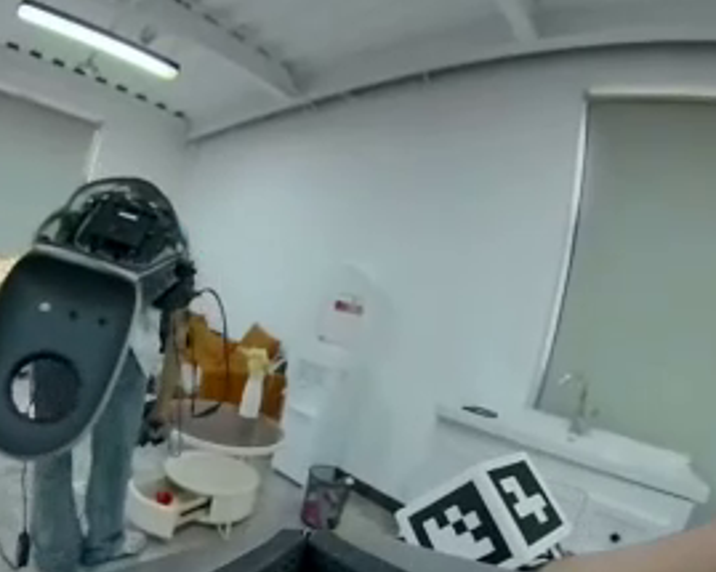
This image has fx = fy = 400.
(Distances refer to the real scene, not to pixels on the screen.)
how far apart pixel column 267, row 142 and pixel column 485, row 296
Approx. 240 centimeters.
At what distance from the camera does pixel column 230, row 190 appear?
Approx. 366 centimeters.
For this image, determine the depth of pixel column 267, row 142.
Approx. 348 centimeters.
For this image, determine the depth of pixel column 224, row 501.
Approx. 142 centimeters.
At what distance from the camera does pixel column 485, row 296 appear?
Approx. 213 centimeters.
